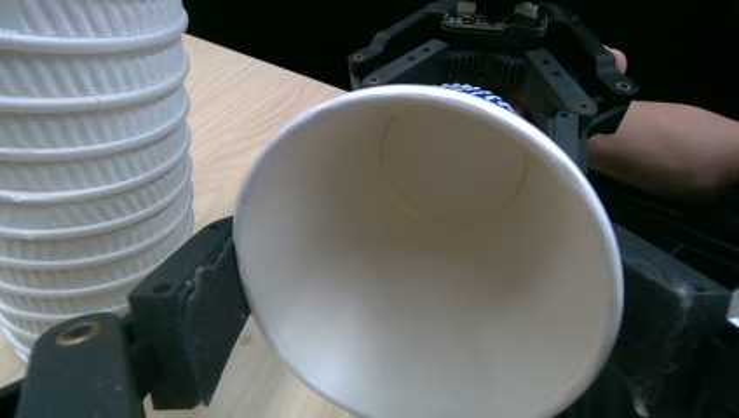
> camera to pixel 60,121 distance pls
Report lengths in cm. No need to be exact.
Depth: 10cm.
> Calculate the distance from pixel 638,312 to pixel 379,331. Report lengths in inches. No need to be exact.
2in or so.
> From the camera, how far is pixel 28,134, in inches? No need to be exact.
Maybe 4in.
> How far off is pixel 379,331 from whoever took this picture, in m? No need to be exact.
That's 0.10m.
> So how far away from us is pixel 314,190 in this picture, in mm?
About 92mm.
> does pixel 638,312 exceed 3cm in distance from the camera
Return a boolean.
True
